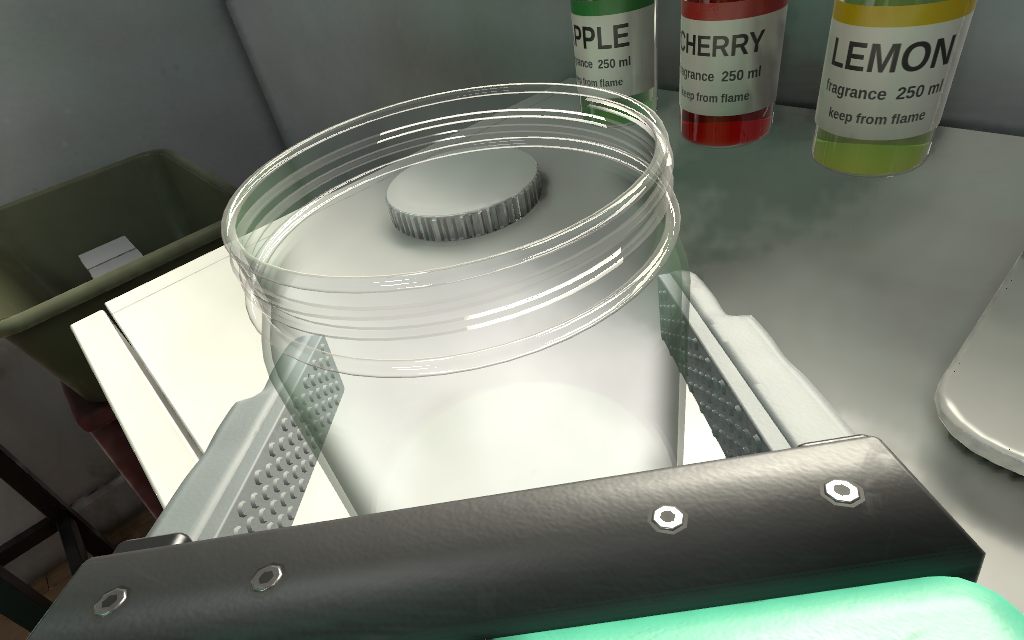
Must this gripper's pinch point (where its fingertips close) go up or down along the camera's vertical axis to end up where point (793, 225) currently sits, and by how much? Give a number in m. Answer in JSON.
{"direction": "up", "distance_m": 0.050}

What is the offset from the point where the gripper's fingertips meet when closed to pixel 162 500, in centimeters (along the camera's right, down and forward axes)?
(-12.2, 6.2, 4.3)

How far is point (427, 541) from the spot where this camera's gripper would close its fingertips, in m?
0.10

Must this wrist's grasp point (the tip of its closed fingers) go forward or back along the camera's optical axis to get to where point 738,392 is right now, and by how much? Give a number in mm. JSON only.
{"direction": "back", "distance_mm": 57}

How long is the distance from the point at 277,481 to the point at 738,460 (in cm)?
9.3

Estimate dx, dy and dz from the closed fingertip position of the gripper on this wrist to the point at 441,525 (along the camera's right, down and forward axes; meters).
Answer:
(-0.004, 0.023, -0.090)

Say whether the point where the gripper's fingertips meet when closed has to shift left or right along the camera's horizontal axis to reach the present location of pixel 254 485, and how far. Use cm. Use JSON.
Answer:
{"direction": "left", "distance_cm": 4.6}

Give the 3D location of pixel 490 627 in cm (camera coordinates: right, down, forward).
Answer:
(-0.2, 3.3, 6.1)

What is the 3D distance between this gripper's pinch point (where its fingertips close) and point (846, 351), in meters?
0.14

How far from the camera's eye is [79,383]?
0.67 m

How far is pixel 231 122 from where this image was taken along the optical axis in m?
1.10

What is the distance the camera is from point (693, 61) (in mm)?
329

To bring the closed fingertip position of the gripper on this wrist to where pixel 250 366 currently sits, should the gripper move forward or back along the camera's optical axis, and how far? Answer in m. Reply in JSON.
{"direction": "forward", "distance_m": 0.094}

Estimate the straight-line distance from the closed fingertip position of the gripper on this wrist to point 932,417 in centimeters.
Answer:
14.2

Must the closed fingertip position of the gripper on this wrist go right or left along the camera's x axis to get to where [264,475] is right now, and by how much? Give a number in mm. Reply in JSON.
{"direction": "left", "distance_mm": 46}

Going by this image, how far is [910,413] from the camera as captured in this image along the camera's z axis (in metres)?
0.18

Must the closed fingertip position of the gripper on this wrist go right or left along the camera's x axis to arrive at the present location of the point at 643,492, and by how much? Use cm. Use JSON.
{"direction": "right", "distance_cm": 2.2}

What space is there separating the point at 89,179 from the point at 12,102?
0.494 feet

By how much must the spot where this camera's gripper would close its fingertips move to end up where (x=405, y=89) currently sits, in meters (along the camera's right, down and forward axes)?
(-0.134, -0.305, 0.581)

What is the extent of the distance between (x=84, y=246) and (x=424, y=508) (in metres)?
1.10
